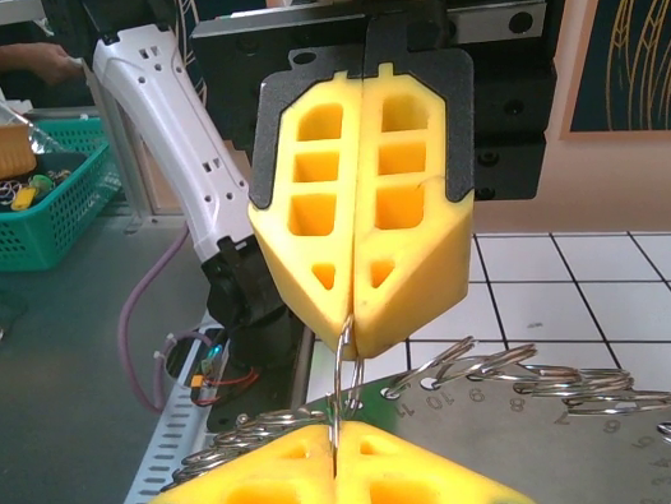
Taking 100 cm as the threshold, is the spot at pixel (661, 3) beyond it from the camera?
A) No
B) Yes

A)

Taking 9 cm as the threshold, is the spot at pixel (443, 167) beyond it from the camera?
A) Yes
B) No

A)

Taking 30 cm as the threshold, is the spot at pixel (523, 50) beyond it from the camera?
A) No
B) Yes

A)

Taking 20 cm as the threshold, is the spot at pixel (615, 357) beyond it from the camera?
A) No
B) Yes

B)

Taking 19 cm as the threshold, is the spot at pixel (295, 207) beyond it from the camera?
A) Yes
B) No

B)

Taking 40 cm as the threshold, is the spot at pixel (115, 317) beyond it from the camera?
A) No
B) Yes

B)

